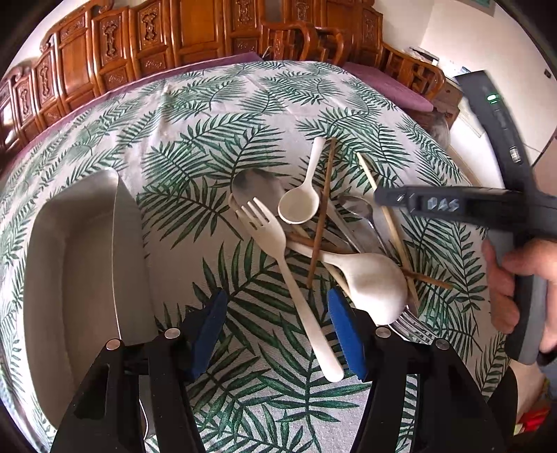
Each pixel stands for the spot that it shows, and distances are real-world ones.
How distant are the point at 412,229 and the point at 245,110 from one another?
27.8 centimetres

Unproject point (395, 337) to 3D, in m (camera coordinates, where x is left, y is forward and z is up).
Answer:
(-0.046, 0.068, -0.039)

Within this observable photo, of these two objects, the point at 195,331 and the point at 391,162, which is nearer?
the point at 195,331

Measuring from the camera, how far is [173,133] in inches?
9.63

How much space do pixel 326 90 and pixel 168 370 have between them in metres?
0.48

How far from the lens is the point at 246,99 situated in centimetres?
30.2

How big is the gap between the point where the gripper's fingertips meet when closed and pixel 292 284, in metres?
0.03

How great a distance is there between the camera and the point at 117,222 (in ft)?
0.38

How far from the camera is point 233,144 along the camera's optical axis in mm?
235

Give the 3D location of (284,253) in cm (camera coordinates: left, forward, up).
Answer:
(-0.5, 17.2, -1.3)

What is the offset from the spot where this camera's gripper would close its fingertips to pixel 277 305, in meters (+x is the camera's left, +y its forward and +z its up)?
(0.000, 0.021, -0.015)

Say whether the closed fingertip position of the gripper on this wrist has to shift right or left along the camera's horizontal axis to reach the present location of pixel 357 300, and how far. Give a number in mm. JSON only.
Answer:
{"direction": "right", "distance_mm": 56}

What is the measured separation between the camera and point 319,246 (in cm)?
16.5

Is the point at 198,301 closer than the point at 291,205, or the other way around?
the point at 198,301

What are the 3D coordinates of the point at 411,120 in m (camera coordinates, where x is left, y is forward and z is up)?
(-0.290, 0.349, 0.253)

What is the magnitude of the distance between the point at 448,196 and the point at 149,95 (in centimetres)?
51.7

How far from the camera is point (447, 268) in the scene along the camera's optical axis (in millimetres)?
179

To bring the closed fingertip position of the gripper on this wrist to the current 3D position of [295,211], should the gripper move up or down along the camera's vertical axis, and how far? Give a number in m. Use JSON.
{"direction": "up", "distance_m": 0.056}

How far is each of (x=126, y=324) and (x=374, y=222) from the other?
21.8 cm

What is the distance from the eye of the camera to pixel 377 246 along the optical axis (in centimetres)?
18.4

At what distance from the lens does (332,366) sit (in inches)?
5.01

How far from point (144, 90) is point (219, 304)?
0.52 m

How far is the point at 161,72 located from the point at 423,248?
3.909 feet

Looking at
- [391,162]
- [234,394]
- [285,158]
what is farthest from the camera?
[391,162]

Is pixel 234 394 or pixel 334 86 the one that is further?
pixel 334 86

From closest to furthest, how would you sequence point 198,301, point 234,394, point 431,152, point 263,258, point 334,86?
point 234,394 < point 198,301 < point 263,258 < point 431,152 < point 334,86

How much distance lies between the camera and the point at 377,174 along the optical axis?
0.23 meters
